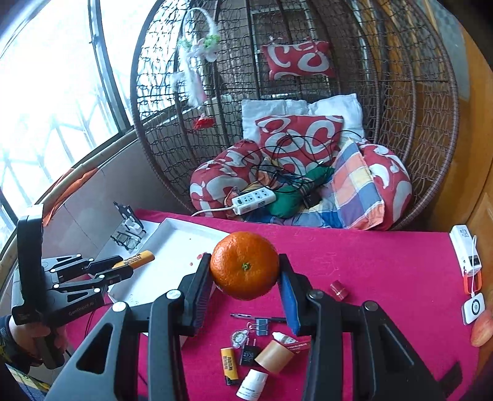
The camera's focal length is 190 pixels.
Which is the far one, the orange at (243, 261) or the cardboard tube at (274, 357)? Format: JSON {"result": "cardboard tube"}
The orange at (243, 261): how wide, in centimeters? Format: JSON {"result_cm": 3.9}
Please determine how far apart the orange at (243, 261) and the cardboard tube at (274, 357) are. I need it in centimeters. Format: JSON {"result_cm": 24.4}
